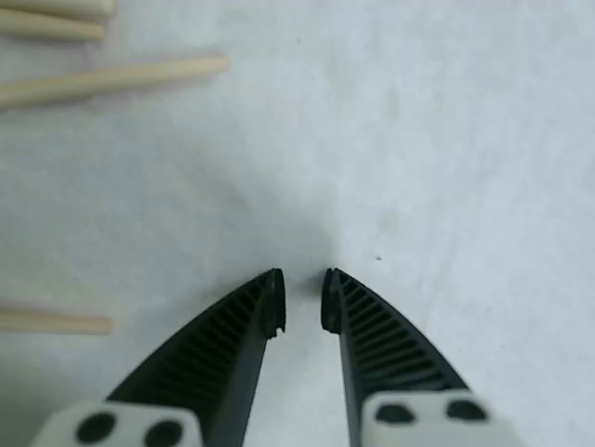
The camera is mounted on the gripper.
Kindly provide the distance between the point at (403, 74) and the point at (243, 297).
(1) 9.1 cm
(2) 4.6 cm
(1) 9.1 cm
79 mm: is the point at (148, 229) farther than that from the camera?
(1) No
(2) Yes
(2) Yes
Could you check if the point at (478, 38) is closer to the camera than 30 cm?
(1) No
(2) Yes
(2) Yes
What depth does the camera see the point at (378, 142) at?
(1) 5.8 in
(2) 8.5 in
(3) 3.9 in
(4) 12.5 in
(1) 5.8 in
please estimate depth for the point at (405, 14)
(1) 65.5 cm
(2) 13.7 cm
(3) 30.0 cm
(2) 13.7 cm
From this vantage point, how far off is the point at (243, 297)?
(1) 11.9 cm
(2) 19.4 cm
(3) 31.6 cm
(1) 11.9 cm
